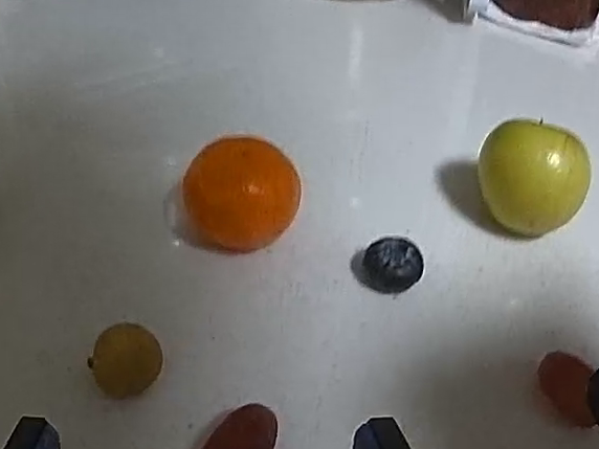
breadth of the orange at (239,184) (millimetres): 44
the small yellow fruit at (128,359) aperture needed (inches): 1
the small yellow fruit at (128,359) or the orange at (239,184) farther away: orange
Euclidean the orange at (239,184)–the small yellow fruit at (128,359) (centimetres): 8
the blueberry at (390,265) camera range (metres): 0.22
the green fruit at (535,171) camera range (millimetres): 218
